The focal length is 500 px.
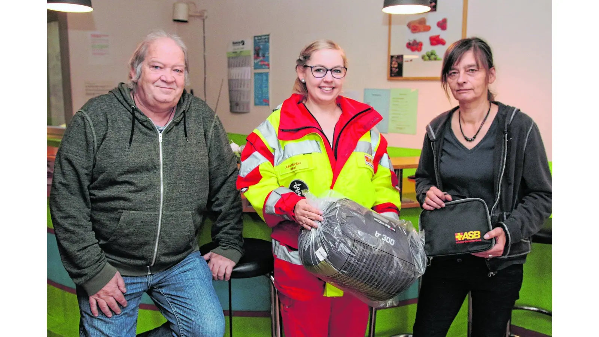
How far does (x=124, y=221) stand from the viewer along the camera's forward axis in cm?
165

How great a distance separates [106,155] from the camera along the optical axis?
5.37ft

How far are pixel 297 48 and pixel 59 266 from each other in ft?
9.24

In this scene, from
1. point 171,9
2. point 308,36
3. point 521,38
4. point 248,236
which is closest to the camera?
point 248,236

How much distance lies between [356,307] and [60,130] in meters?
4.72

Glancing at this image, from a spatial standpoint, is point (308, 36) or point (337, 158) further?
point (308, 36)

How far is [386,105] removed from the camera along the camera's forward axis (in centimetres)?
384

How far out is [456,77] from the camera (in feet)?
5.59

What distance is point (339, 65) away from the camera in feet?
5.59

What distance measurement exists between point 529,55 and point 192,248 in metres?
2.36

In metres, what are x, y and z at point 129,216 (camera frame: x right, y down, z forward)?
(-0.57, 0.16, 1.65)

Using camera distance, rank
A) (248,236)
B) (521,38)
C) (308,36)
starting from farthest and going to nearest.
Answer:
(308,36) > (521,38) > (248,236)

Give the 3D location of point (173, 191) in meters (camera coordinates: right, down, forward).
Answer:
(-0.43, 0.08, 1.71)

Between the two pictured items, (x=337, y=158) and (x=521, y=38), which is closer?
(x=337, y=158)

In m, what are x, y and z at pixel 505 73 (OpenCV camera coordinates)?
(1.30, -0.60, 3.14)

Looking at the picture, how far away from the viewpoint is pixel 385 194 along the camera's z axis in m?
1.77

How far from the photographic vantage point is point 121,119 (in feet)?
5.49

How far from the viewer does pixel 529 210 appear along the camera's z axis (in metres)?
1.65

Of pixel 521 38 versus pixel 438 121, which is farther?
pixel 521 38

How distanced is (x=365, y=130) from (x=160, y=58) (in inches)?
29.4

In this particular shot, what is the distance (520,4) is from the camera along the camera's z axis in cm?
300

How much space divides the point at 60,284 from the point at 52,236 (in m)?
0.26

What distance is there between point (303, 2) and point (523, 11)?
2.03 meters
